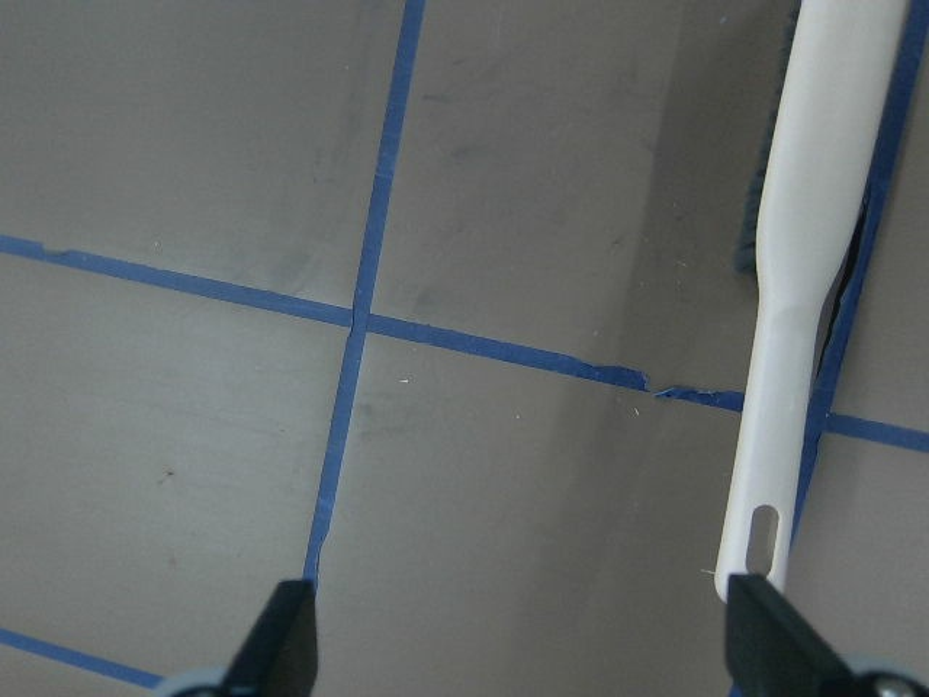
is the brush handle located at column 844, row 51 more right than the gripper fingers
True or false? True.
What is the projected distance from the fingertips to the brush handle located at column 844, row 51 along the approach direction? The approach depth from the fingertips to the brush handle located at column 844, row 51 is about 0.121m.
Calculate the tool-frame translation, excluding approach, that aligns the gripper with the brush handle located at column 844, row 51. The sideways and vertical offset from the gripper's axis to the brush handle located at column 844, row 51 is 0.138m right and 0.167m up.
